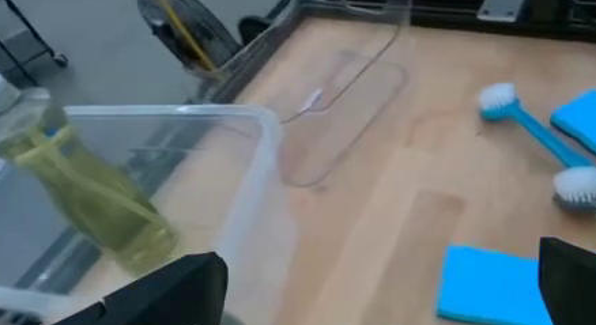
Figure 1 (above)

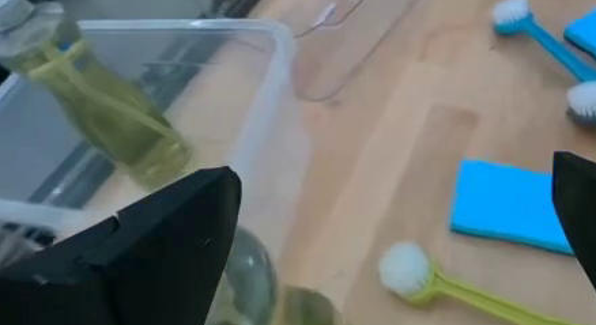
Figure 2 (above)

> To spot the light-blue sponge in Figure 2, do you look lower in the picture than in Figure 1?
no
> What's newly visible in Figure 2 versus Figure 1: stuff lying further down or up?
down
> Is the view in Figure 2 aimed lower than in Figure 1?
yes
